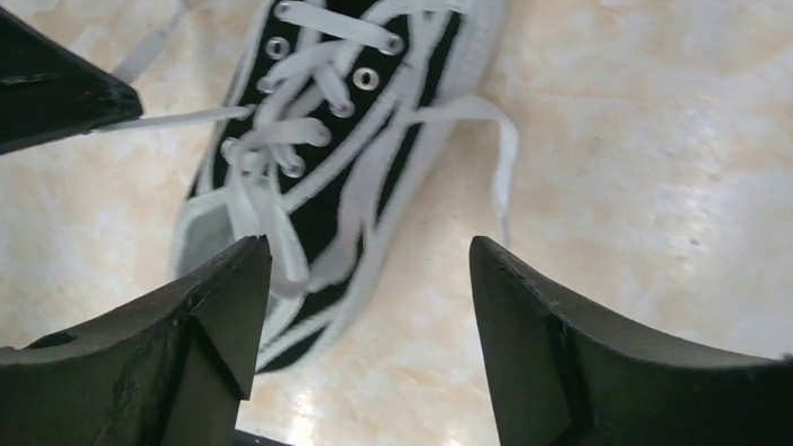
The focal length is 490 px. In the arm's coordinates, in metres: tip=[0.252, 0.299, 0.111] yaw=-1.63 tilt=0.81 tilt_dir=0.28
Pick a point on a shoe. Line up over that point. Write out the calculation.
Shoe: at (380, 21)
Where the gripper would land: (434, 200)
Offset right in the image: about -0.011 m
Offset up in the image: about 0.077 m
Image right, in the arm's axes = (cos(yaw), sin(yaw)) = (cos(-1.63), sin(-1.63)) = (-0.059, -0.998)
Image up, in the arm's axes = (-sin(yaw), cos(yaw)) = (0.998, -0.059)
Move = offset right * image right + offset up * image up = -0.011 * (-0.059, -0.998) + 0.077 * (0.998, -0.059) = (0.077, 0.006) m
Goal = tip + move = (0.252, 0.299) + (0.077, 0.006) = (0.329, 0.305) m
Length of the move = sqrt(0.077^2 + 0.006^2) = 0.077 m
Lined up already (within 0.02 m)? 0.077 >= 0.02, so no
